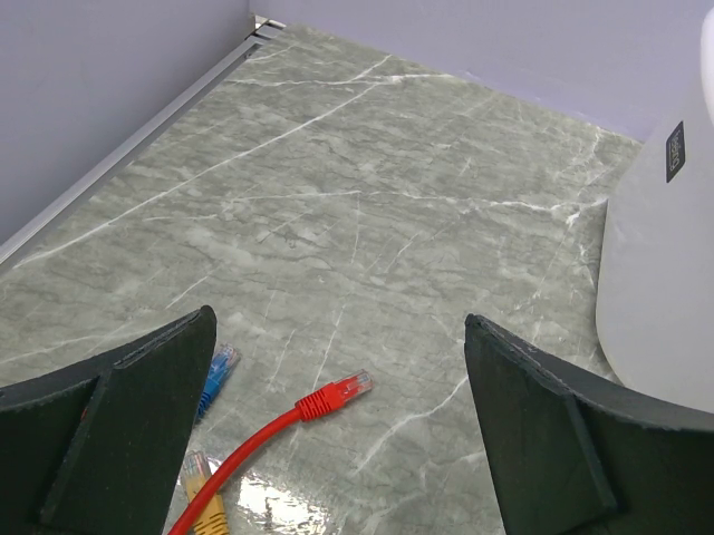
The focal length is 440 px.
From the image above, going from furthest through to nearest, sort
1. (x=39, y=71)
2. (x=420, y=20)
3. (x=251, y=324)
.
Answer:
(x=420, y=20) > (x=39, y=71) > (x=251, y=324)

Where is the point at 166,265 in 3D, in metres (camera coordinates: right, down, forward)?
(-0.116, -0.003, 0.268)

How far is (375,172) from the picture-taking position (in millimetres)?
346

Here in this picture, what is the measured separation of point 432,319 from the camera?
0.274 m

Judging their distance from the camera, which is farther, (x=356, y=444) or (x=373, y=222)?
(x=373, y=222)

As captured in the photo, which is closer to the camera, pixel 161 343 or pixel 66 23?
pixel 161 343

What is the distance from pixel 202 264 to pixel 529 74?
365 millimetres

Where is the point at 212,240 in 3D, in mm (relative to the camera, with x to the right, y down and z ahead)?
(-93, -20, 284)

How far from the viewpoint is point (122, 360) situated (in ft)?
0.316

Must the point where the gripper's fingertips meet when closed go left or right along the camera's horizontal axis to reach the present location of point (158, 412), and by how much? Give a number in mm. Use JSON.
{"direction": "left", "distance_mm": 43}

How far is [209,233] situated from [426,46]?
1.022 feet

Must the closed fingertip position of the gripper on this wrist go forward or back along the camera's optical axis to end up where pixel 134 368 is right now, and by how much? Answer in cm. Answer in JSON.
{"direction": "back", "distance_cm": 5.3}

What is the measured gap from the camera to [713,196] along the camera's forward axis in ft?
0.628

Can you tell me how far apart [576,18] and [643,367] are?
0.316 m

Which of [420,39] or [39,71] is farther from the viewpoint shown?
[420,39]

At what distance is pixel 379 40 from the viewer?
460 mm

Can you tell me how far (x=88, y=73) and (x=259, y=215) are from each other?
6.50 inches

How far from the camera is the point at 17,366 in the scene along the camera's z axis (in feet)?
0.722

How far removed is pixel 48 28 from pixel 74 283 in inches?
6.52

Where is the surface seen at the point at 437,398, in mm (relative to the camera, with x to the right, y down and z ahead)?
(46, 71, 243)

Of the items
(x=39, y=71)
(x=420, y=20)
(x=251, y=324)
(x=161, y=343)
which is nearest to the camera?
(x=161, y=343)

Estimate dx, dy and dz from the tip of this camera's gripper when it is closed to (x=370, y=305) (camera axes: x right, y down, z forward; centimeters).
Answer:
(1.6, 0.4, 12.3)

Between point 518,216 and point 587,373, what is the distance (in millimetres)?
266

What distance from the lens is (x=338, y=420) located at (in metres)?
0.228

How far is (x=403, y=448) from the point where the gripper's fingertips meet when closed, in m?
0.110

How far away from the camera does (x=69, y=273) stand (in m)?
0.255

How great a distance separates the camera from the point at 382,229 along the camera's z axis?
311 mm
